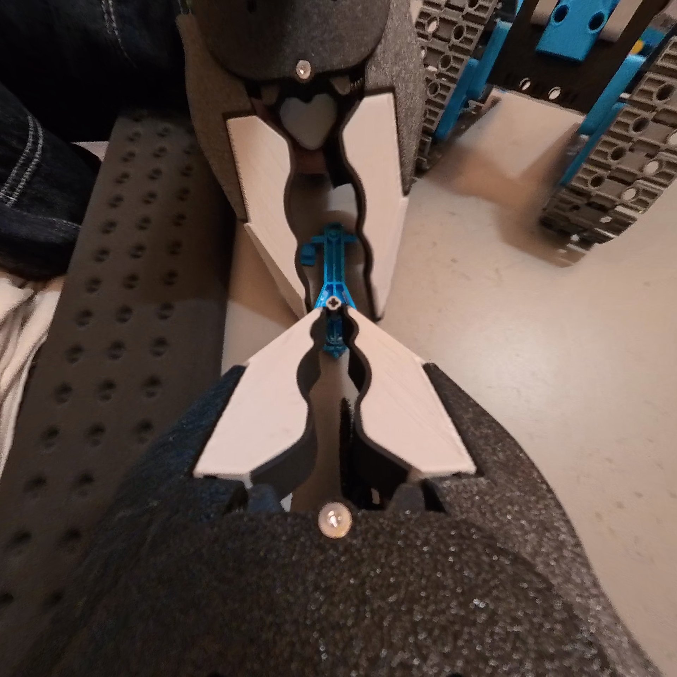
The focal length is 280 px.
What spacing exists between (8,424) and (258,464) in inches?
9.78

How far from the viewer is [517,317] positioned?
16.5 centimetres

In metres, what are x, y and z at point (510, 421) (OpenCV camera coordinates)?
(0.088, 0.043, 0.146)

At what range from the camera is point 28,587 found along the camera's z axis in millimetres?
116

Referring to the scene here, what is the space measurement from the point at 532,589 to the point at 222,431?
0.067m

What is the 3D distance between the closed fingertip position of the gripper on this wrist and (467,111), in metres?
0.206

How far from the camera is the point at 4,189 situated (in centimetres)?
19.2

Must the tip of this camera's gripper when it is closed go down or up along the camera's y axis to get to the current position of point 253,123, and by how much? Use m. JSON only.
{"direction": "up", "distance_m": 0.075}

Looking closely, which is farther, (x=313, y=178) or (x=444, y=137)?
(x=313, y=178)

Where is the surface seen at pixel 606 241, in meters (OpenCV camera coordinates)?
(0.153, -0.056, 0.162)

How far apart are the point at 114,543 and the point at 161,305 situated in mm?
136

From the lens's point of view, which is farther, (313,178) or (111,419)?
(313,178)

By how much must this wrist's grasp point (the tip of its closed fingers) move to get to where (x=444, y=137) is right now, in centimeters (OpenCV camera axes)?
(7.0, -11.6, 3.3)

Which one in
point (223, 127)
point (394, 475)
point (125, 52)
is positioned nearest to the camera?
point (394, 475)

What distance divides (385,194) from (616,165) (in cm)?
11.6

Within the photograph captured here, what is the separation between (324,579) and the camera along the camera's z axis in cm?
4.4

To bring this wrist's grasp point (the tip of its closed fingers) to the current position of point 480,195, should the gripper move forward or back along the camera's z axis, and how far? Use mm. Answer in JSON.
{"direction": "forward", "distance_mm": 46}

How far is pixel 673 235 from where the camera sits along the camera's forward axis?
0.580ft

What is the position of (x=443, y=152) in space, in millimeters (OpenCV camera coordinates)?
(78, -139, 212)

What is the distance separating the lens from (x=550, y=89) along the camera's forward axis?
15.2cm

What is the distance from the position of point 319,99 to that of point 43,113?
0.279m

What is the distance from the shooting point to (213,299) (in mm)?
169

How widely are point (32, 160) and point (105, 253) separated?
110mm

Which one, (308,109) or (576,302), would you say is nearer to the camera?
(308,109)

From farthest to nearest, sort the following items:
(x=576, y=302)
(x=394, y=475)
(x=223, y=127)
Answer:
1. (x=576, y=302)
2. (x=223, y=127)
3. (x=394, y=475)

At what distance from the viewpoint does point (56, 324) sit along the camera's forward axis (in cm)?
16.0

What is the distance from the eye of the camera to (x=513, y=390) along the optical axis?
0.151 m
